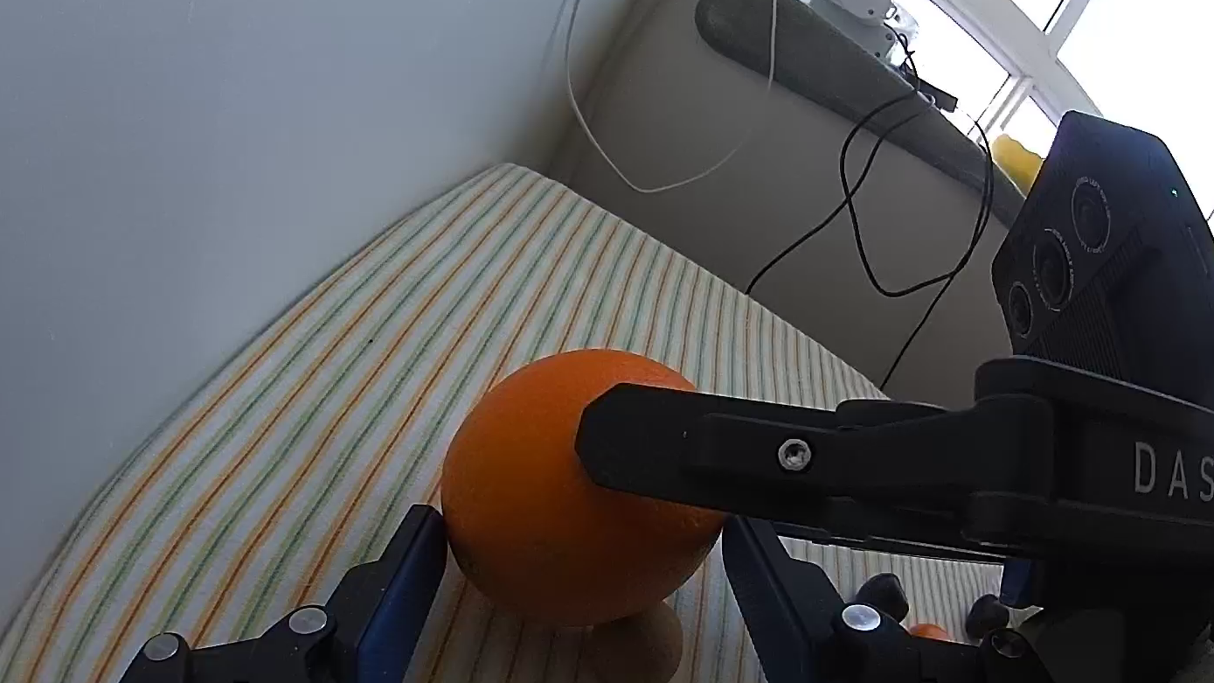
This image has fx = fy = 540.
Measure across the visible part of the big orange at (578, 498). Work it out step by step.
Physical size ≈ 5.8 cm
Edge pixels: (548, 356), (605, 623)
Apparent size = sqrt((605 - 548)^2 + (623 - 356)^2) = 273 px
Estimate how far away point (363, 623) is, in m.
0.072
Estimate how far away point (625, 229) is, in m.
0.314
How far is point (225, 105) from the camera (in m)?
0.088
